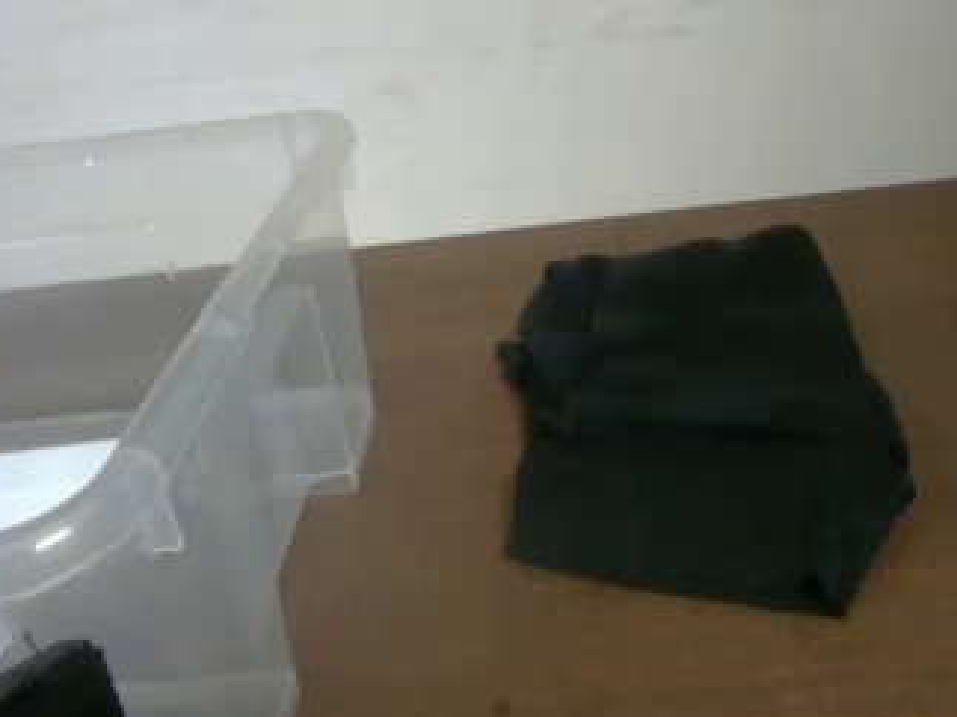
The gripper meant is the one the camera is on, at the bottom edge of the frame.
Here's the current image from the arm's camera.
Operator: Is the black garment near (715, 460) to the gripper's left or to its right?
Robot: Right
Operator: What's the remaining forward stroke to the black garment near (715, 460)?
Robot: 234 millimetres
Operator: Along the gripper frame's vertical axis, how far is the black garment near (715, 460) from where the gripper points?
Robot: Down: 117 millimetres
